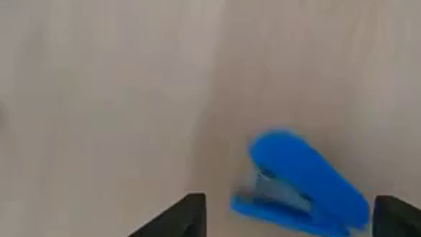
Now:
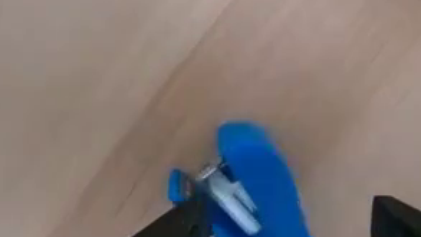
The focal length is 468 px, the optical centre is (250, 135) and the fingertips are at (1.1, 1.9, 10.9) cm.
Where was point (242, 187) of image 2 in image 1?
[284, 180]
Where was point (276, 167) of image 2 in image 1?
[309, 156]
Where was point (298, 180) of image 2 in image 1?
[332, 160]
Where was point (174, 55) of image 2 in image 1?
[198, 103]
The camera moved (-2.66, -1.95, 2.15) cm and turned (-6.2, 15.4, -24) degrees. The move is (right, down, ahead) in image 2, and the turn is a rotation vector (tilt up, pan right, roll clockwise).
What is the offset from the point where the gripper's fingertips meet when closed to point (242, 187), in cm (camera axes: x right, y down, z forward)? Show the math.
In image 1: (284, 180)
Lens distortion: small
With the camera's turn undone = (284, 180) rotated by (6.2, -15.4, 24) degrees = (150, 114)
Shift in x = 150 - 242 = -92 px
Pixels from centre = 150 - 250 = -100 px
Depth = (focal length * move right - pixels from centre * move ahead) / shift = (468 * (-2.66) - (-100) * 2.15) / (-92) = (-1244.88 - (-215)) / (-92) = -1029.88 / (-92) = 11.2 cm
Right of the camera = (x - centre x) * depth / focal length = (242 - 250) * 11.2 / 468 = -0.2 cm
Down from the camera = (y - centre y) * depth / focal length = (187 - 135) * 11.2 / 468 = 1.2 cm
Offset = (right, down, depth) - fingertips = (-0.2, 1.2, 11.2) - (1.1, 1.9, 10.9) = (-1.3, -0.7, 0.3) cm
If I closed now, would that point be between the fingertips? yes
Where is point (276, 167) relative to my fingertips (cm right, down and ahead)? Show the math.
In image 1: (309, 156)
Lens distortion: small
With the camera's turn undone = (309, 156) rotated by (6.2, -15.4, 24) degrees = (183, 103)
Shift in x = 183 - 276 = -93 px
Pixels from centre = 183 - 250 = -67 px
Depth = (focal length * move right - pixels from centre * move ahead) / shift = (468 * (-2.66) - (-67) * 2.15) / (-93) = (-1244.88 - (-144.05)) / (-93) = -1100.83 / (-93) = 11.8 cm
Right of the camera = (x - centre x) * depth / focal length = (276 - 250) * 11.8 / 468 = 0.7 cm
Down from the camera = (y - centre y) * depth / focal length = (167 - 135) * 11.8 / 468 = 0.8 cm
Offset = (right, down, depth) - fingertips = (0.7, 0.8, 11.8) - (1.1, 1.9, 10.9) = (-0.4, -1.1, 0.9) cm
If I closed now, would that point be between the fingertips? maybe
